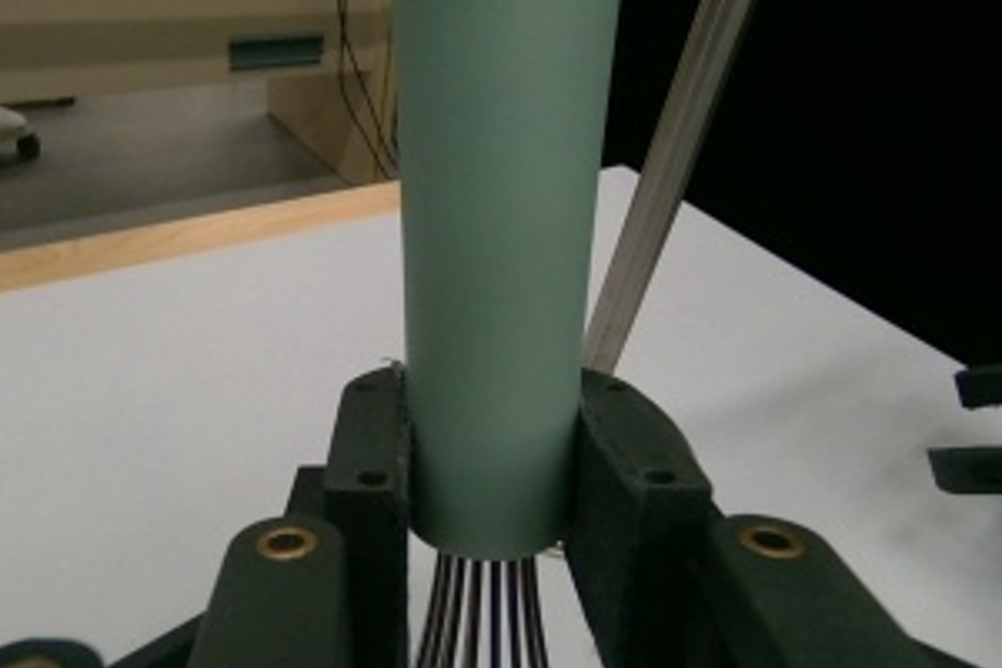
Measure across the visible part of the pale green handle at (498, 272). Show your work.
True span ≈ 2.1 cm
Endpoints: (405, 272), (586, 272)
Span in the image = 586 − 405 = 181 px
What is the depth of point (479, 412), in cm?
8.7
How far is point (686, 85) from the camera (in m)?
0.302
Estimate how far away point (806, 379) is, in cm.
47.0
